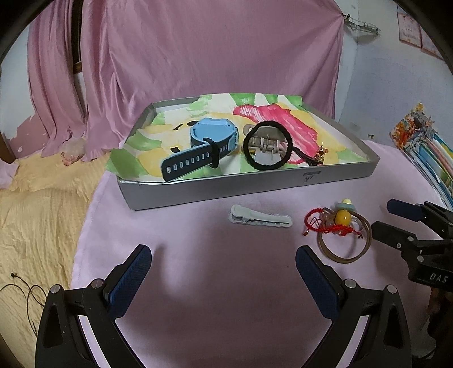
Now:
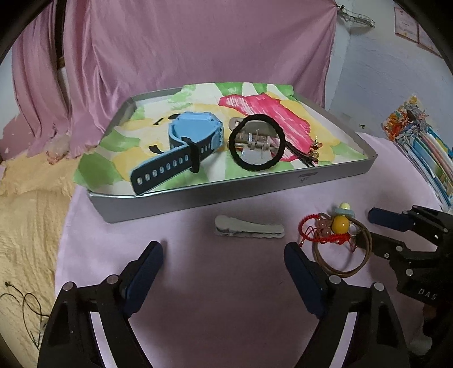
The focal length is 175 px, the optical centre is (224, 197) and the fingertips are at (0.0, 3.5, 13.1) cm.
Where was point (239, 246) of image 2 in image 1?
[251, 232]
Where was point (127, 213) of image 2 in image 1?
[151, 202]
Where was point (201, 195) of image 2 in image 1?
[219, 188]
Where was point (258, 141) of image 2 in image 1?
[269, 145]
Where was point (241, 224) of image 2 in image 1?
[254, 213]
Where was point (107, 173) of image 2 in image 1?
[133, 167]
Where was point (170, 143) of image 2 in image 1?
[192, 144]
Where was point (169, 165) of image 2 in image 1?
[193, 159]
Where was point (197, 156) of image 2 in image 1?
[217, 154]
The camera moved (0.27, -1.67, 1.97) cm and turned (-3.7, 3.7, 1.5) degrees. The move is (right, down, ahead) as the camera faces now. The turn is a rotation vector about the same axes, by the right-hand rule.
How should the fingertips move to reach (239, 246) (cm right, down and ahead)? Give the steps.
In image 1: (251, 232)
Lens distortion: small
Corrected for the turn = (251, 232) rotated by (3.7, -3.7, -1.5) degrees = (240, 220)
Shift in y = 220 - 246 = -26 px
Pixels from centre = 220 - 197 = 23 px
Depth = (focal length * move down - pixels from centre * move ahead) / shift = (175 * (-1.67) - 23 * 1.97) / (-26) = (-292.25 - 45.31) / (-26) = -337.56 / (-26) = 13.0 cm
Right of the camera = (x - centre x) * depth / focal length = (239 - 224) * 13.0 / 175 = 1.1 cm
Down from the camera = (y - centre y) * depth / focal length = (246 - 197) * 13.0 / 175 = 3.6 cm
Offset = (right, down, depth) - fingertips = (1.1, 3.6, 13.0) - (0.0, 3.5, 13.1) = (1.1, 0.1, -0.1) cm
Between the fingers? yes
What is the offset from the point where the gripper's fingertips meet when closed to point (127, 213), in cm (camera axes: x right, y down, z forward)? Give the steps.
In image 1: (151, 202)
Lens distortion: too large to triangulate
Depth ~ 12.0 cm
Right of the camera ~ -7.4 cm
Down from the camera ~ 1.3 cm
Offset = (right, down, depth) - fingertips = (-7.4, 1.3, 12.0) - (0.0, 3.5, 13.1) = (-7.4, -2.2, -1.1) cm
Between the fingers? no
